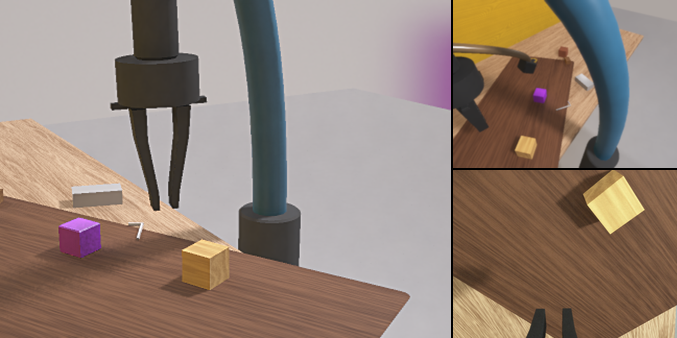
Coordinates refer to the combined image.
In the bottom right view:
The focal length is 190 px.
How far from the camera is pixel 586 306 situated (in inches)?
12.23

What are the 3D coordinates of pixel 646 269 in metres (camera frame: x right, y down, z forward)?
(0.118, 0.023, 0.276)

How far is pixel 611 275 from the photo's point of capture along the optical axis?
0.279 metres

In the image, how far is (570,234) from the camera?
0.245m

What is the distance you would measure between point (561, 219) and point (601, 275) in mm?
101

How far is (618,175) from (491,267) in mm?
194

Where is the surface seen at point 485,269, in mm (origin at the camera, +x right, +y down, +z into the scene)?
(-109, 21, 269)

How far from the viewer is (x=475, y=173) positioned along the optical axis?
0.677ft

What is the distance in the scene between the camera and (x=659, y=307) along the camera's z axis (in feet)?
1.038

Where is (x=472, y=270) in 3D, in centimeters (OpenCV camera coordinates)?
(-12.5, 2.2, 26.9)

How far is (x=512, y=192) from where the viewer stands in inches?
8.53

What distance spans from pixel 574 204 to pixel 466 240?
0.141 metres

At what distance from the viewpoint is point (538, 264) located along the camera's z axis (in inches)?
10.50

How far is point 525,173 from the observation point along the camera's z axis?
207mm

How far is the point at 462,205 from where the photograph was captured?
22.3 cm
